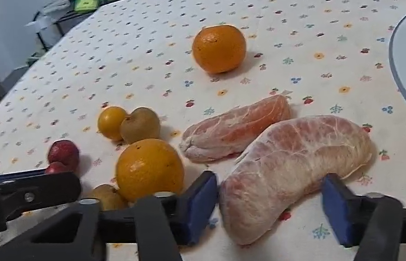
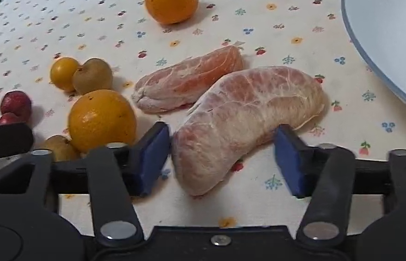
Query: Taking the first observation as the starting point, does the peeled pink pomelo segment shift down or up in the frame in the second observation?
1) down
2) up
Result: 2
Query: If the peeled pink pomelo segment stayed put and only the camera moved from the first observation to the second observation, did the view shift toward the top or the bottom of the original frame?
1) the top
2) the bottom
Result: 2
